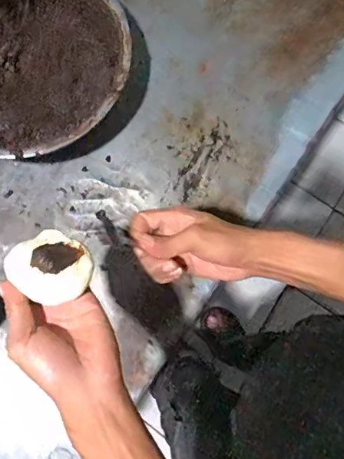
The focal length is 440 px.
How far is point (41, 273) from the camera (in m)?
0.377
